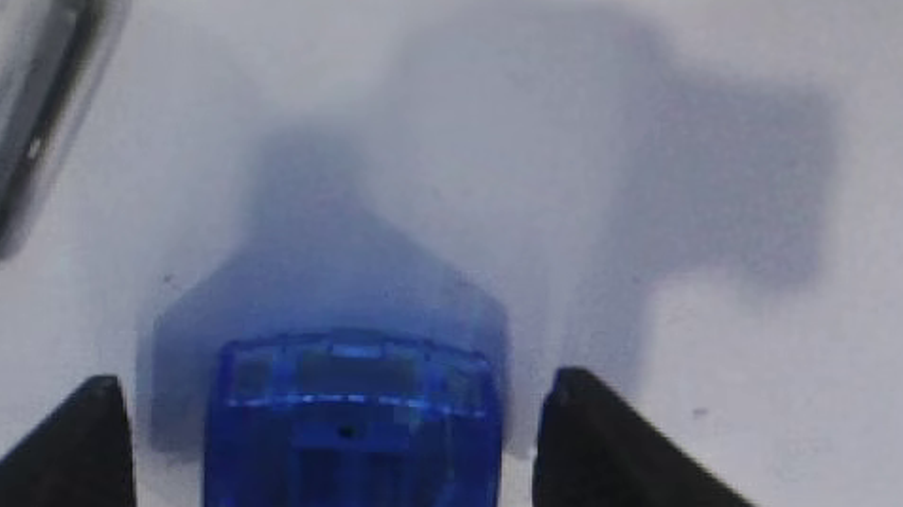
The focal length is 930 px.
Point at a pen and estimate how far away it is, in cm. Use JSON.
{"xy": [23, 17], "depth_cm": 10.6}
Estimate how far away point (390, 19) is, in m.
0.114
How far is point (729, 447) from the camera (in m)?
0.131
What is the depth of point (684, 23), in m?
0.115
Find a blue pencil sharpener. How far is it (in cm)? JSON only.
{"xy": [353, 466], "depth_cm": 11.5}
